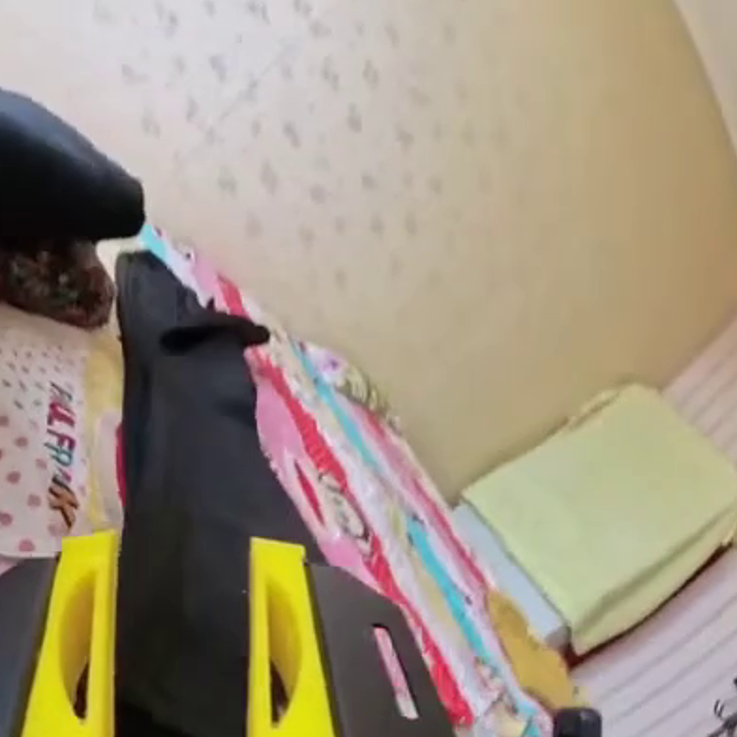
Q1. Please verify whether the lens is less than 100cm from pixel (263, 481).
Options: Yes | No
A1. Yes

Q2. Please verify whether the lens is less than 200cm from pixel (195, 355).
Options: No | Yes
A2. Yes

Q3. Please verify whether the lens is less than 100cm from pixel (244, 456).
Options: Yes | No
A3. Yes

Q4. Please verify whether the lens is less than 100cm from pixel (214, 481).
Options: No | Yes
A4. Yes

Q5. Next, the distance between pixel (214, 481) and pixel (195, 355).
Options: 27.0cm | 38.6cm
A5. 38.6cm

